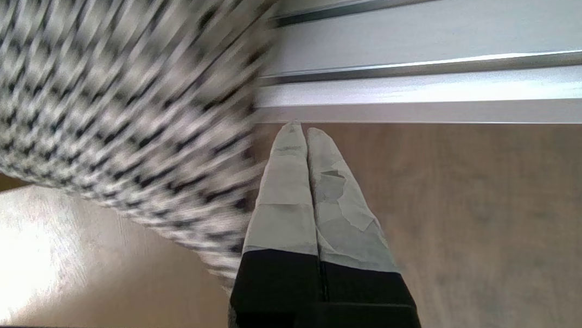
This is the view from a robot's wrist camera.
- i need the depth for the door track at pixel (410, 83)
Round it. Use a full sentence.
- Measured from the camera, the door track at pixel (410, 83) is 9 inches away.
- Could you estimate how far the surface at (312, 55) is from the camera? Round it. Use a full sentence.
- By my estimate, the surface at (312, 55) is 10 inches from the camera.
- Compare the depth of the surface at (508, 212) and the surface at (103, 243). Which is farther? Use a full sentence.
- Comparing how far the surface at (508, 212) and the surface at (103, 243) are from the camera, the farther is the surface at (103, 243).
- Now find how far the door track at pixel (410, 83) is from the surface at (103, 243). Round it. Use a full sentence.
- The distance separating the surface at (103, 243) and the door track at pixel (410, 83) is roughly 21 inches.
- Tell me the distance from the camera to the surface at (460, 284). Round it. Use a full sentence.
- Seen from the camera, the surface at (460, 284) lies at a depth of 12 inches.
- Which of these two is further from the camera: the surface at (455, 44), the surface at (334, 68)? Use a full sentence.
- Between the surface at (334, 68) and the surface at (455, 44), the one that lies farther from the camera is the surface at (334, 68).
